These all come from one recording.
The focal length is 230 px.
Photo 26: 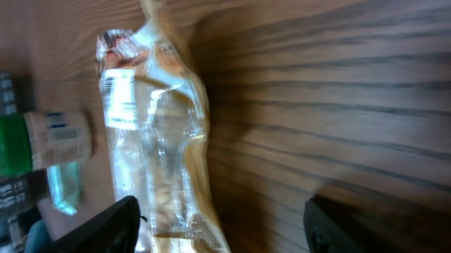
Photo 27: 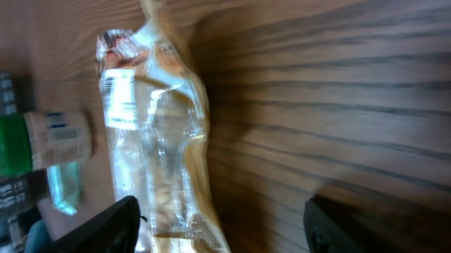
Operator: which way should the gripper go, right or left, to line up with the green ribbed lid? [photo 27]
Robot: Left.
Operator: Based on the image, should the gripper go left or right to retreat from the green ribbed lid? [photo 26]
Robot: Right.
